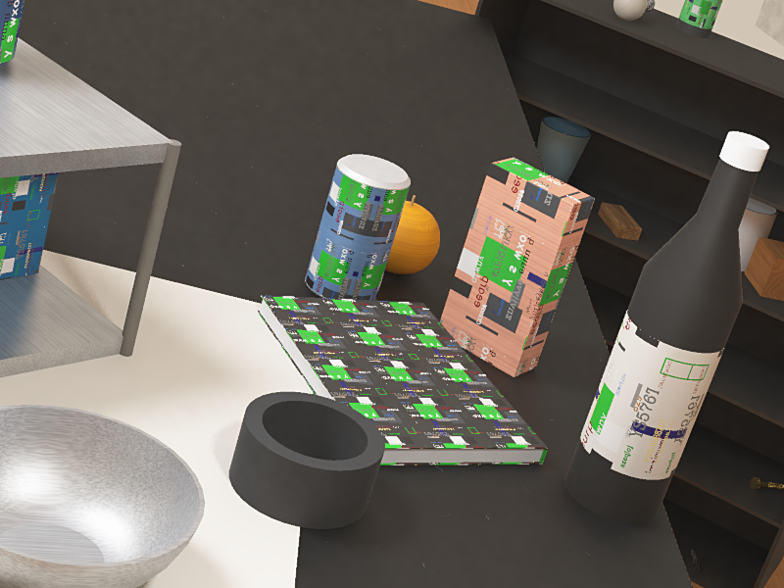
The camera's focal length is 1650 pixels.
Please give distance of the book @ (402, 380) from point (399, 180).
I'd say 0.6 feet.

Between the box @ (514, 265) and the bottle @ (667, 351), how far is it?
0.8 feet or so.

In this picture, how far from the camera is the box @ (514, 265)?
It's about 4.6 feet away.

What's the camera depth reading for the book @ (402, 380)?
It's 4.3 feet away.

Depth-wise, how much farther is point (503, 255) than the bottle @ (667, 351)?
About 0.7 feet further away.

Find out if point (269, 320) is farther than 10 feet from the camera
No

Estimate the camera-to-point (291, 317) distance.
That's 4.5 feet.

